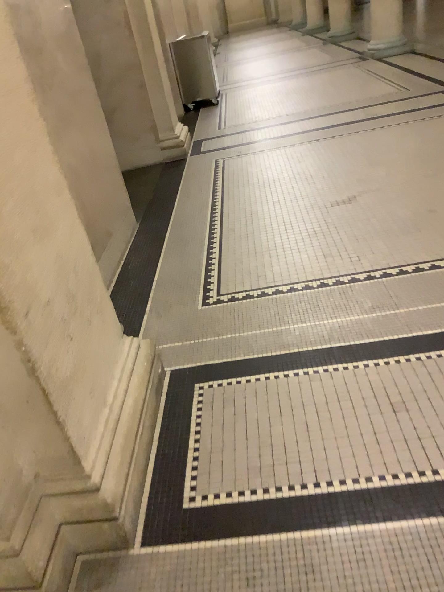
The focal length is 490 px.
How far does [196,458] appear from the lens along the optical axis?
1721mm

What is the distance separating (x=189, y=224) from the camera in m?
3.64

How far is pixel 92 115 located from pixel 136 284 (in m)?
1.18

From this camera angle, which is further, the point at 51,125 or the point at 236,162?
the point at 236,162

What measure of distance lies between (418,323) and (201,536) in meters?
1.27

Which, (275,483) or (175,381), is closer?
(275,483)

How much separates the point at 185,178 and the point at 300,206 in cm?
152

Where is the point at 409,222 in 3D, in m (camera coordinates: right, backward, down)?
(1.15, -3.00, -0.41)

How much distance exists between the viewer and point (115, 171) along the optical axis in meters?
3.42

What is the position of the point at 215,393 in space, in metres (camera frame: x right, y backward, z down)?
(-0.02, -1.99, 0.42)

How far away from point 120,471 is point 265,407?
622mm

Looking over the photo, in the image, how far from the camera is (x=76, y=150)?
2.87 meters

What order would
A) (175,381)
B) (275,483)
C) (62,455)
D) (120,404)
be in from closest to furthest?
1. (62,455)
2. (275,483)
3. (120,404)
4. (175,381)

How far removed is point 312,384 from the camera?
1933 mm

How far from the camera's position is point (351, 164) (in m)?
4.12

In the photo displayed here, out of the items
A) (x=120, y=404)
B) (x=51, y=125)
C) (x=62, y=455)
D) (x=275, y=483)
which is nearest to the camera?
(x=62, y=455)

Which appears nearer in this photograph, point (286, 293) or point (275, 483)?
point (275, 483)

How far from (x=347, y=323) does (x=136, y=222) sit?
217 centimetres

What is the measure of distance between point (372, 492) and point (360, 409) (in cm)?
35

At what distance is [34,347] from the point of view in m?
1.27

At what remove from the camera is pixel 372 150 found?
14.3 ft

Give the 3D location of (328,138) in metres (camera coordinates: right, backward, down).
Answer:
(1.09, -4.95, -1.53)

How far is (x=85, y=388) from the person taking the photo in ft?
5.03
